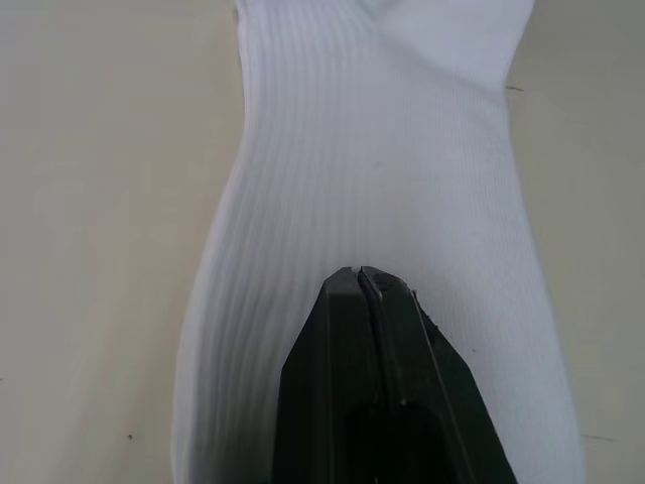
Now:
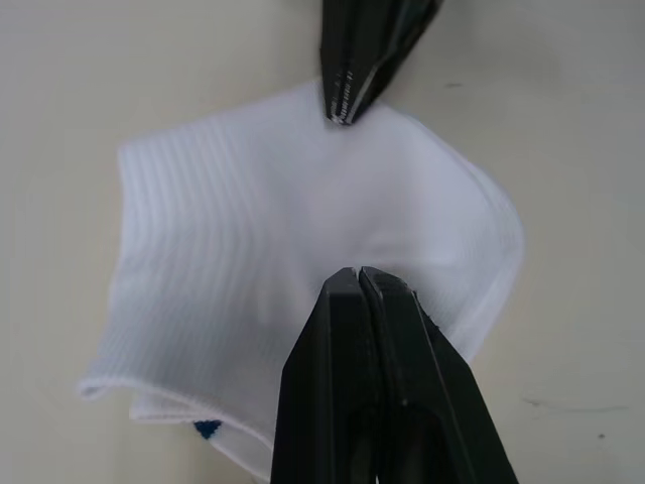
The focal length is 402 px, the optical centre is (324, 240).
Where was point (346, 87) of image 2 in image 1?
moved
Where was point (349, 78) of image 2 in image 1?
moved
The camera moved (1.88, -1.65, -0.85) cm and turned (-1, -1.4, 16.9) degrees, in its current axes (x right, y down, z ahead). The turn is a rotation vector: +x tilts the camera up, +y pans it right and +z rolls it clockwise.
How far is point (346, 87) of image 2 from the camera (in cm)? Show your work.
Match in image 1: it moved, so can't triangulate
Depth ≈ 11.5 cm
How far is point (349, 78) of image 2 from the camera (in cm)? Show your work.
Match in image 1: it moved, so can't triangulate
Depth ≈ 11.4 cm
